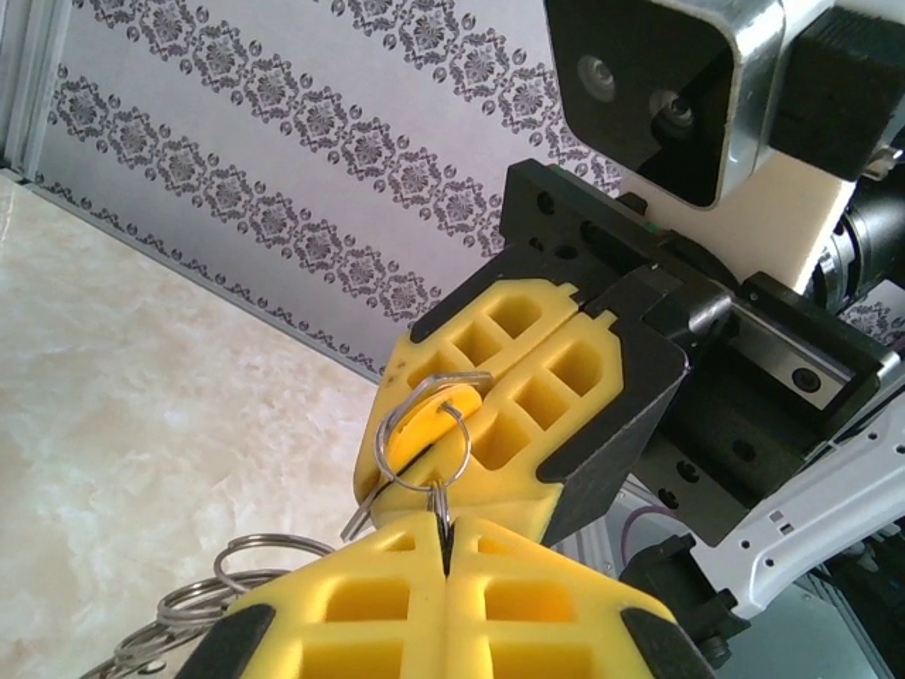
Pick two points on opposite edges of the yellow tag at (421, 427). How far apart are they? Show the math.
Real span ≈ 2.2 cm
Endpoints: (386, 454), (472, 388)
Span in the image = √((472 - 386)² + (454 - 388)²) = 108 px
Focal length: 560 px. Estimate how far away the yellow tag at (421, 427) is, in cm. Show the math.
Distance = focal length · real span / span in the image = 560 · 2.2 / 108 = 11.4 cm
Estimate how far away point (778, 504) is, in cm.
40.4
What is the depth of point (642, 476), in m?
0.16
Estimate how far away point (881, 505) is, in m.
0.37
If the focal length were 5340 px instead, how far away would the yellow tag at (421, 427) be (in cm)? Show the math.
Distance = focal length · real span / span in the image = 5340 · 2.2 / 108 = 108.8 cm
